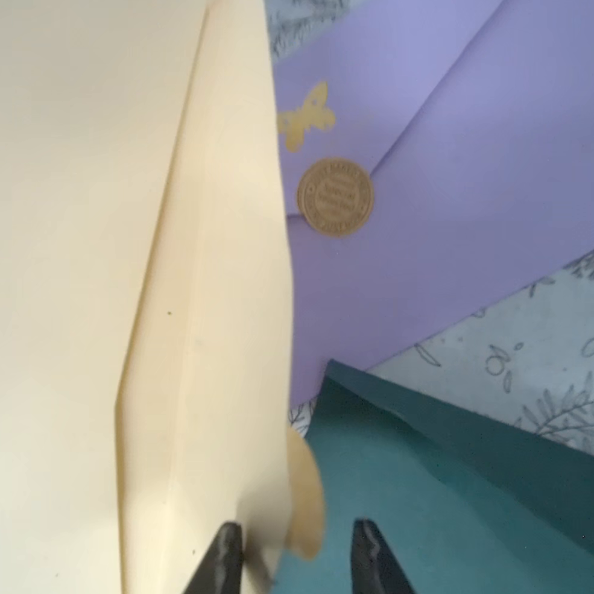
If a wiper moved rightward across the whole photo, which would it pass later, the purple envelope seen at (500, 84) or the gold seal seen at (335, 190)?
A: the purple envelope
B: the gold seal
A: the purple envelope
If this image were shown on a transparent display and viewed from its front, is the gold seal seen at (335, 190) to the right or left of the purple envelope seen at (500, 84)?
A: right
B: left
B: left
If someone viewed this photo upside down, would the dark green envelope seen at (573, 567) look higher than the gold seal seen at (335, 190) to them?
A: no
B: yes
B: yes
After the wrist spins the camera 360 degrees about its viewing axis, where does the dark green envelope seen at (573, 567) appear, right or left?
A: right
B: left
A: right
